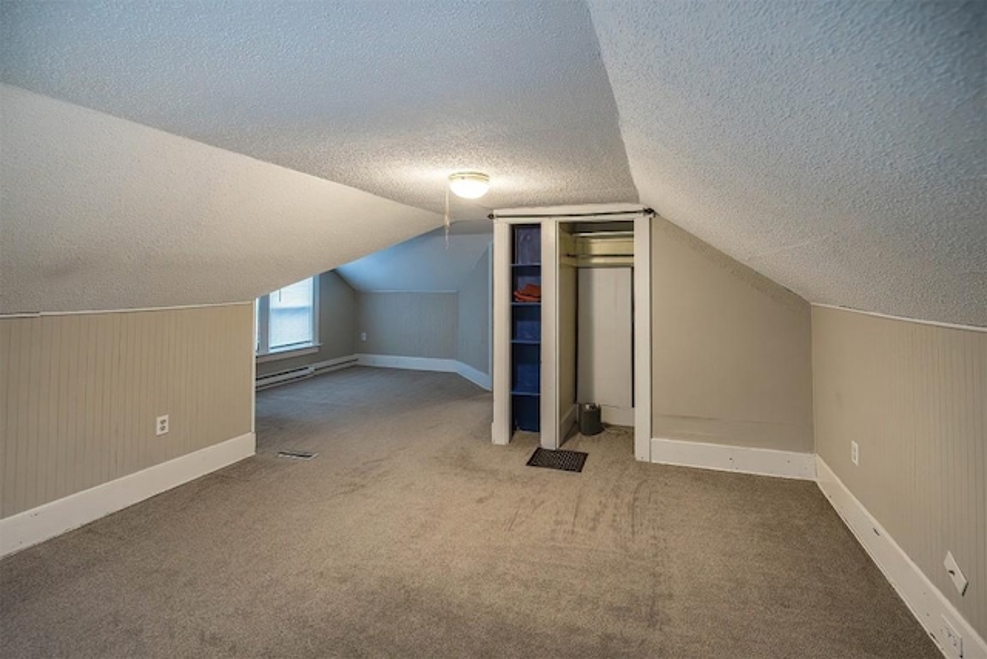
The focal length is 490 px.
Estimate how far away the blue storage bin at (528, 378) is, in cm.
396.7
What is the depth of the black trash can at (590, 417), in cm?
396.3
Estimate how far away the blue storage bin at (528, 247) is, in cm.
380.3
